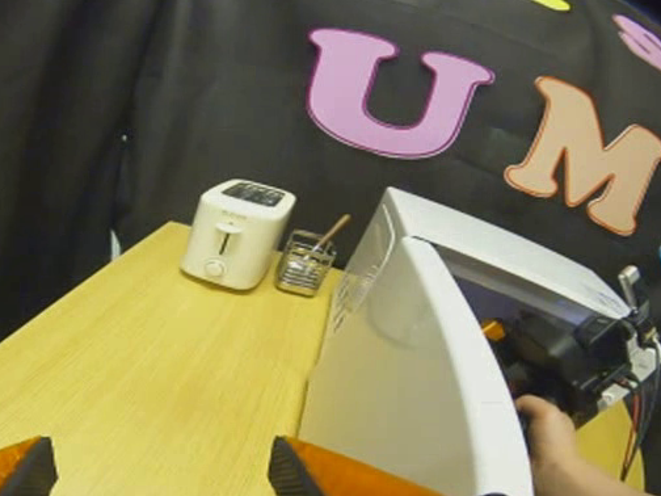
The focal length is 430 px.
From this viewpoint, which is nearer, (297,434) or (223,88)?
(297,434)

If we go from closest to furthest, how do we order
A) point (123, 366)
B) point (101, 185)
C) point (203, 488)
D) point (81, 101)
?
point (203, 488) < point (123, 366) < point (81, 101) < point (101, 185)

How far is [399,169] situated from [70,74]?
0.585 metres

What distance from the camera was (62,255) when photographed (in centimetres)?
67.0

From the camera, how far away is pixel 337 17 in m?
0.656

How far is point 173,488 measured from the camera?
11.52 inches

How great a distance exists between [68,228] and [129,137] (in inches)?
9.37

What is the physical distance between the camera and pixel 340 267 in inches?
32.99

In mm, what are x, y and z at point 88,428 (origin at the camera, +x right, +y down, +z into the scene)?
(-214, 194, 308)

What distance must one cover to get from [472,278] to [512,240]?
23.5 centimetres

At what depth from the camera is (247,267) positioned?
24.58 inches

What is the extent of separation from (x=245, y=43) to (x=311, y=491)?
0.771 metres

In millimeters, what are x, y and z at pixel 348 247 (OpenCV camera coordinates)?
(35, -2, 814)

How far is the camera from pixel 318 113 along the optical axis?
723mm

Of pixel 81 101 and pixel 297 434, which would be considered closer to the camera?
pixel 297 434

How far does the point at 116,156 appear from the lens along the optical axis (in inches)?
28.40

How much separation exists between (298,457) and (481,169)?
0.713 m

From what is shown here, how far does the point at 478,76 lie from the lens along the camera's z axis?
0.668m

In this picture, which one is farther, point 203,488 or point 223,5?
point 223,5

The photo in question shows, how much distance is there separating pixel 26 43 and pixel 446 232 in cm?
61.7

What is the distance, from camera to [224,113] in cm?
72.3

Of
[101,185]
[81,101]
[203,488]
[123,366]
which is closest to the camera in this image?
[203,488]

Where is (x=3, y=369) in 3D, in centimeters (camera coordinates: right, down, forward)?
(-32.8, 14.2, 31.5)
